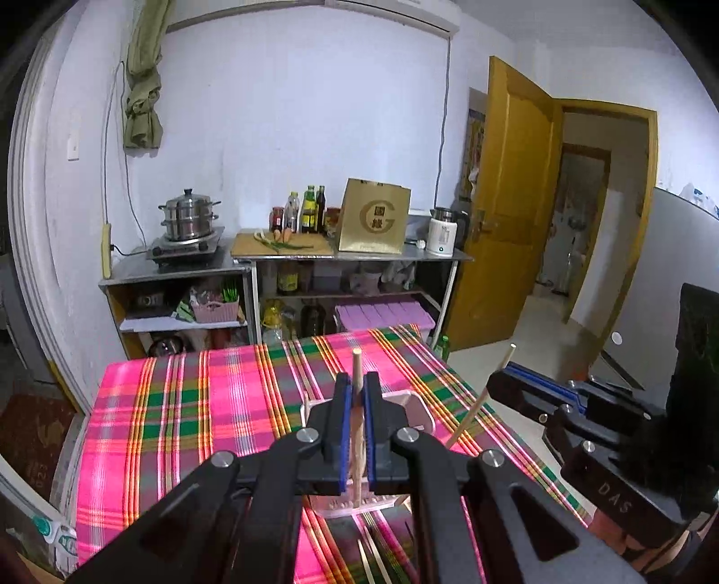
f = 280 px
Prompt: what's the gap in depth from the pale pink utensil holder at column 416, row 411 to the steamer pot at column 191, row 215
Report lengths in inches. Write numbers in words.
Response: twenty-six inches

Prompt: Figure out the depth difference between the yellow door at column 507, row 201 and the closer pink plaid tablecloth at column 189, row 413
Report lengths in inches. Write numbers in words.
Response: thirty-eight inches

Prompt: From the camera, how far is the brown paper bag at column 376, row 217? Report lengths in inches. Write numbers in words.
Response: forty-four inches

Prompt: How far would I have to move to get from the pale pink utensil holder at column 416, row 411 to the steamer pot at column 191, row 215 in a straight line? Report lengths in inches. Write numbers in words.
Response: forty-five inches

